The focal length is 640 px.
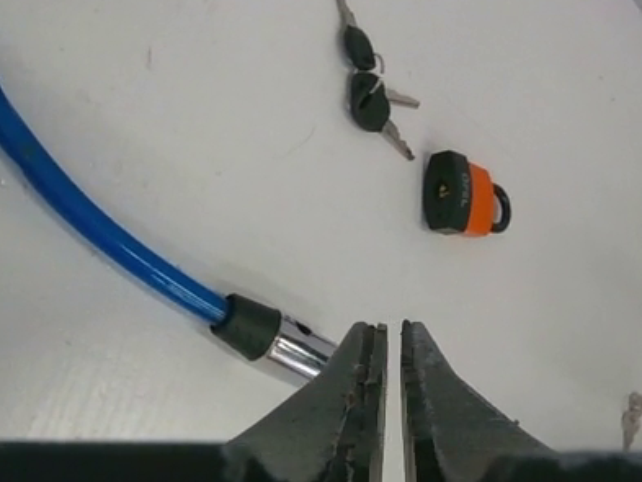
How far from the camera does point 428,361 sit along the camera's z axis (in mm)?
110

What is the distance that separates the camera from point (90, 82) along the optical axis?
0.264 m

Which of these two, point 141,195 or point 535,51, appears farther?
point 535,51

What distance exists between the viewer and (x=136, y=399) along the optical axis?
25.7 centimetres

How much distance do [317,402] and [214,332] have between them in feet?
0.595

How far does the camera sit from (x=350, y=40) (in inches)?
13.45

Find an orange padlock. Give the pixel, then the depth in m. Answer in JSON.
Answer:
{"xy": [461, 195], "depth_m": 0.354}

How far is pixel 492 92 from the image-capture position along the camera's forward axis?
0.425 m

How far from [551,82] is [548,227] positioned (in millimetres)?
115

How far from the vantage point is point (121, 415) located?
0.830ft

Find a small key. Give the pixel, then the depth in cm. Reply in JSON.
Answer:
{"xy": [634, 414], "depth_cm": 48.5}

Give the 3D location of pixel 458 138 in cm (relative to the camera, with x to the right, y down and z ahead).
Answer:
(8.6, -6.4, 39.6)

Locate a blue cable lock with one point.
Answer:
[0,136]

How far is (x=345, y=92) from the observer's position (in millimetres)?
344

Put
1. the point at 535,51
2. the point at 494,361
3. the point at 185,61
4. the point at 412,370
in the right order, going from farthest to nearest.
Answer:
the point at 535,51 → the point at 494,361 → the point at 185,61 → the point at 412,370

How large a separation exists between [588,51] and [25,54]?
0.435 meters

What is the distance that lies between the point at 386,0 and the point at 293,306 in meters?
0.190

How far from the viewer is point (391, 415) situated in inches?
3.45

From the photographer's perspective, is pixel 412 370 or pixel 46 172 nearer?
pixel 412 370

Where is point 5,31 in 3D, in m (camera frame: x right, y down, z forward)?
(-0.114, -0.076, 0.248)
